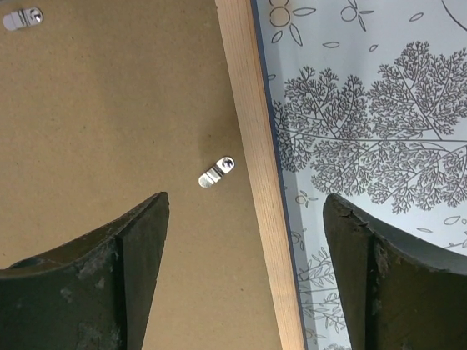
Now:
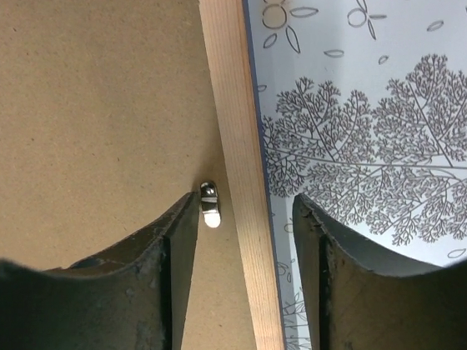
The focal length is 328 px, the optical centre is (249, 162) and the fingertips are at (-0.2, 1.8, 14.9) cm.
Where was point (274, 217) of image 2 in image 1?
[286, 190]
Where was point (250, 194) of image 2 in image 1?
[263, 166]
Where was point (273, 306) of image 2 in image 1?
[286, 266]
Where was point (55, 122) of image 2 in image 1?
[102, 112]
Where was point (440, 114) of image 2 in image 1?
[427, 93]
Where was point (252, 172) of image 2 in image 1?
[264, 147]
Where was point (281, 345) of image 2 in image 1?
[295, 304]
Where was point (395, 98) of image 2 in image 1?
[386, 81]
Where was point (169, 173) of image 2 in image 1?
[195, 152]
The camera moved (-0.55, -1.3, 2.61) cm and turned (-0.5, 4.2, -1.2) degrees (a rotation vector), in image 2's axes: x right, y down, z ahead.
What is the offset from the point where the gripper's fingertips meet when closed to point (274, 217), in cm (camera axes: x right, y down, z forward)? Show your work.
In image 1: (286, 190)
Lens distortion: small
Without the rotation = (286, 190) rotated by (0.5, -4.2, 1.2) degrees = (261, 187)
Disparity in y = 187 - 217 = -30 px
Pixels from centre = 187 - 162 = 25 px
Depth = (focal length * move down - pixels from centre * move ahead) / disparity = (328 * (-1.3) - 25 * 2.61) / (-30) = (-426.4 - 65.25) / (-30) = -491.65 / (-30) = 16.4 cm
Right of the camera = (x - centre x) * depth / focal length = (274 - 249) * 16.4 / 328 = 1.2 cm
Down from the camera = (y - centre y) * depth / focal length = (217 - 162) * 16.4 / 328 = 2.7 cm
From the fingertips = (right, down, depth) - fingertips = (1.2, 2.7, 16.4) - (-0.2, 1.8, 14.9) = (1.4, 0.9, 1.5) cm
Between the fingers? maybe
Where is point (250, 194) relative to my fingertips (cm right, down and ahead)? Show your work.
In image 1: (263, 166)
Lens distortion: small
Without the rotation = (263, 166) rotated by (0.5, -4.2, 1.2) degrees = (239, 163)
Disparity in y = 163 - 194 = -31 px
Pixels from centre = 163 - 162 = 1 px
Depth = (focal length * move down - pixels from centre * move ahead) / disparity = (328 * (-1.3) - 1 * 2.61) / (-31) = (-426.4 - 2.61) / (-31) = -429.01 / (-31) = 13.8 cm
Right of the camera = (x - centre x) * depth / focal length = (250 - 249) * 13.8 / 328 = 0.0 cm
Down from the camera = (y - centre y) * depth / focal length = (194 - 162) * 13.8 / 328 = 1.3 cm
From the fingertips = (right, down, depth) - fingertips = (0.0, 1.3, 13.8) - (-0.2, 1.8, 14.9) = (0.2, -0.5, -1.1) cm
Between the fingers? maybe
